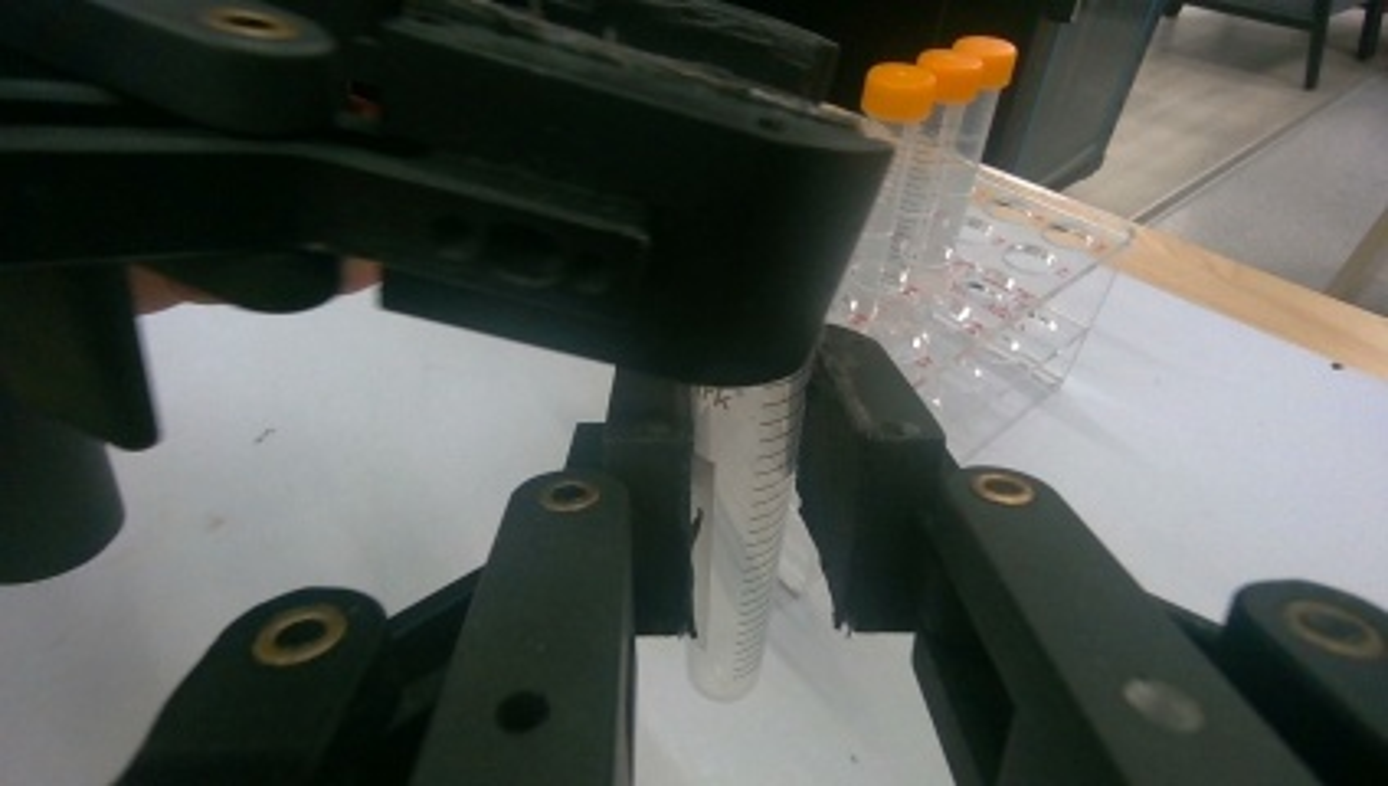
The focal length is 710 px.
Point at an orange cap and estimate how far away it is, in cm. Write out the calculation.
Position in the image: (898, 86)
Endpoints: (862, 91), (934, 91)
Apparent size = 934 - 862 = 72 px
Actual size: about 2.1 cm
Distance from the camera = focal length * actual size / apparent size = 710 * 2.1 / 72 = 20.7 cm
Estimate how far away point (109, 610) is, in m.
0.21
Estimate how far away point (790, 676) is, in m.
0.20
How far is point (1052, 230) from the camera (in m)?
0.25
